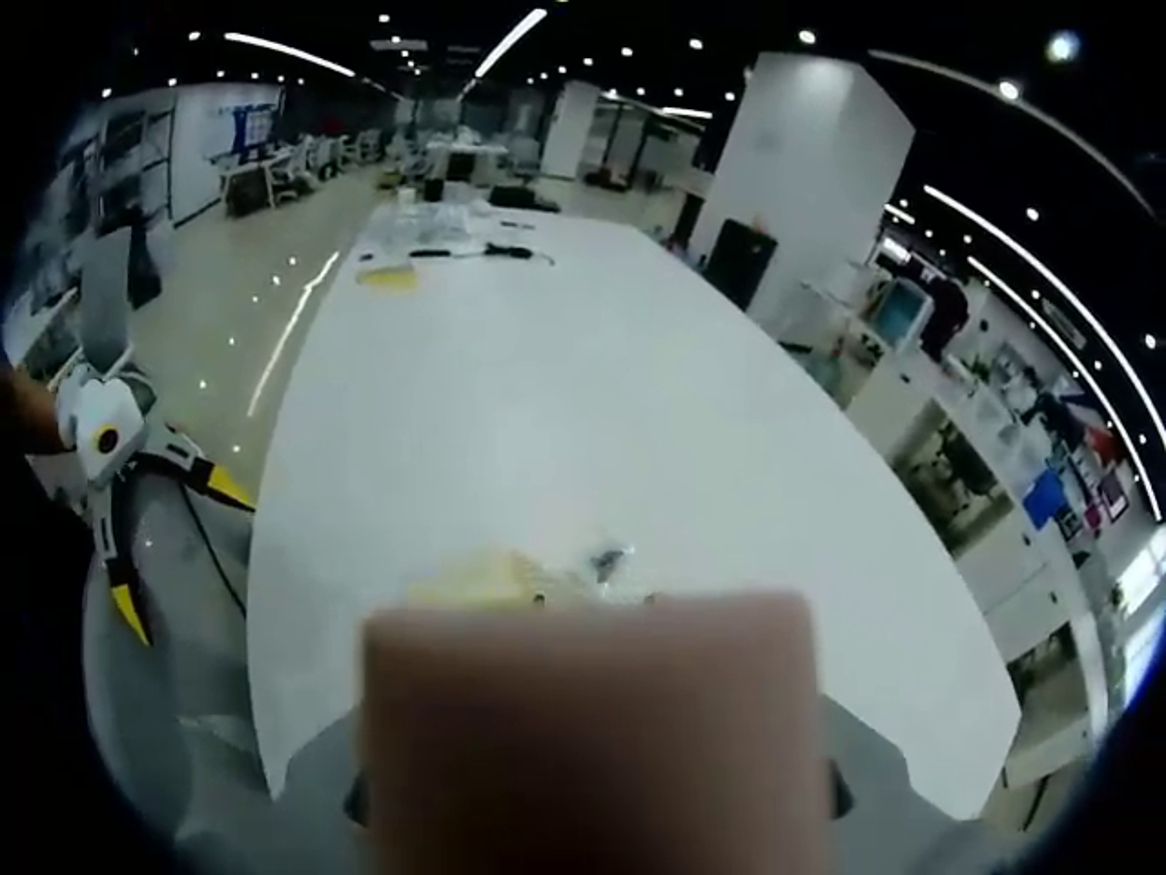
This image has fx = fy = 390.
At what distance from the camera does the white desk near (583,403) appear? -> 60.4 centimetres
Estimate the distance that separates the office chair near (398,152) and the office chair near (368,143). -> 94.1 centimetres
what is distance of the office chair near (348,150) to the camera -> 446.4 centimetres
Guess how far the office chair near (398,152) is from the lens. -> 450.7 centimetres
